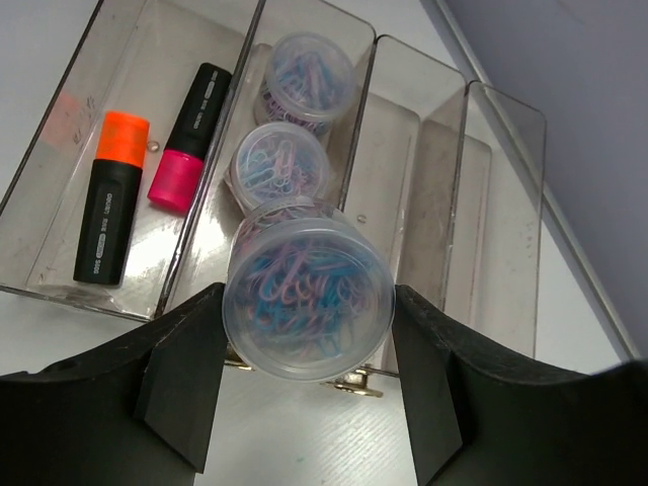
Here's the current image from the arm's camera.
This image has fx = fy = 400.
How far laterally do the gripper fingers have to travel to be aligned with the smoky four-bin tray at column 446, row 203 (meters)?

Right: 0.090 m.

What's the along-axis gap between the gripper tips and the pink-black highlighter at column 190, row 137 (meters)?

0.135 m.

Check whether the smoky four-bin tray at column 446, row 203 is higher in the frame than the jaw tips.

Yes.

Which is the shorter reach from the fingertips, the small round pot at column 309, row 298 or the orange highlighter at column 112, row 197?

The small round pot.

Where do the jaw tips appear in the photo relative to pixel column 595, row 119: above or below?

Below.

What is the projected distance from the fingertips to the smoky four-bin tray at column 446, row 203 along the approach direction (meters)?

0.117 m.

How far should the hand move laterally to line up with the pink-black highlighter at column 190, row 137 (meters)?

Left: 0.081 m.

